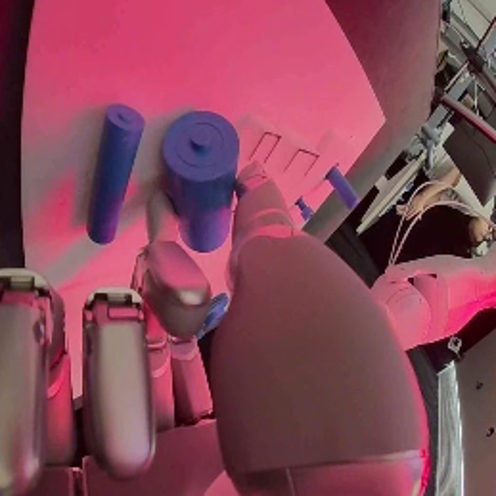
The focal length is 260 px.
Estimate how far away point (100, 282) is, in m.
0.15
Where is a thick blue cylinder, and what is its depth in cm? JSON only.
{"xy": [202, 171], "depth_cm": 10.5}
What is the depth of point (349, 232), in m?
2.33
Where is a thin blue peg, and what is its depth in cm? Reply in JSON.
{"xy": [113, 171], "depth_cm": 8.5}
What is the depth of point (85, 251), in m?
0.12
